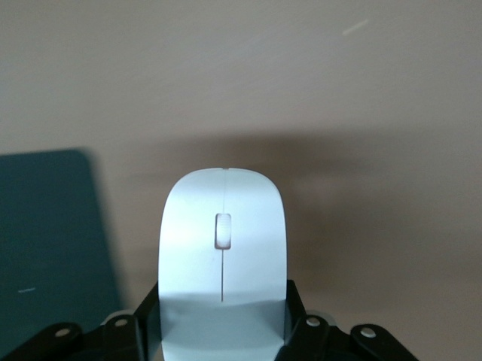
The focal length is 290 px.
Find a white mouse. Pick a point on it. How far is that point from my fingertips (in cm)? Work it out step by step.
Where the fingertips would meet: pixel (225, 293), depth ≈ 16.4 cm
White mouse: pixel (223, 237), depth ≈ 12.9 cm
Forward = object depth - fingertip depth = 12.9 - 16.4 = -3.5 cm
Right of the fingertips ≈ 0.1 cm
Down from the fingertips ≈ -3.9 cm
Straight-line distance = sqrt(forward^2 + right^2 + down^2) = sqrt((-3.5)^2 + 0.1^2 + (-3.9)^2) = 5.2 cm
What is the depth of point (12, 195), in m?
0.213
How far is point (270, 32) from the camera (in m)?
0.174
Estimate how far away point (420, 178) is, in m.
0.190
